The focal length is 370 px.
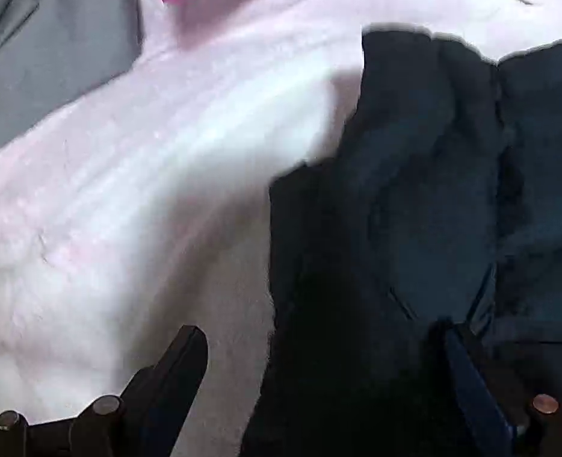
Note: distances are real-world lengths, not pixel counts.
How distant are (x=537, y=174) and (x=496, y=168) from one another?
0.063ft

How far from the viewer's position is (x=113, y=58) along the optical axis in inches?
13.32

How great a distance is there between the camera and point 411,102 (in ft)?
0.50

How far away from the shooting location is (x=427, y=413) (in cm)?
9.2

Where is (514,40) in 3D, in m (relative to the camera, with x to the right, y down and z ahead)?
(0.227, -0.191, 0.279)

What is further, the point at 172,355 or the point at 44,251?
the point at 44,251

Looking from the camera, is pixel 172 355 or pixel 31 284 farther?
pixel 31 284

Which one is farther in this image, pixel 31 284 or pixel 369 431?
pixel 31 284

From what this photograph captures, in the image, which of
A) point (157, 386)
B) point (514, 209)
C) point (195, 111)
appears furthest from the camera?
point (195, 111)

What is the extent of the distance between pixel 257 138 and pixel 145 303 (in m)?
0.13

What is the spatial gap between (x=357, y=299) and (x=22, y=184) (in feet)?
1.02

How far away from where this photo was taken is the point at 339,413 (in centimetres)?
9.9

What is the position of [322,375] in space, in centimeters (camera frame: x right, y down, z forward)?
(1.2, 4.5, 10.7)

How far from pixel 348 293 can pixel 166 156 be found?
0.18 meters

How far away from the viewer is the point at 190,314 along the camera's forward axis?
17.8 cm

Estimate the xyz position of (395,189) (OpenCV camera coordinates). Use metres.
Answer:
(0.043, -0.015, 0.134)

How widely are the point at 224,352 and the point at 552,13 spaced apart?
501 mm

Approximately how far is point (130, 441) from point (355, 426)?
0.06 metres

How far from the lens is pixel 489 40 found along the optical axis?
283 mm

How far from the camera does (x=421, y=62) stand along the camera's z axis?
0.17 metres

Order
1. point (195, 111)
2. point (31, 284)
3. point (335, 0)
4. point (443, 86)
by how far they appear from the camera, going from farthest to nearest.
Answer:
1. point (335, 0)
2. point (195, 111)
3. point (31, 284)
4. point (443, 86)

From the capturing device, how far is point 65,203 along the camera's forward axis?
24.5 cm

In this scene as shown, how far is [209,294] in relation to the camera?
0.18 m
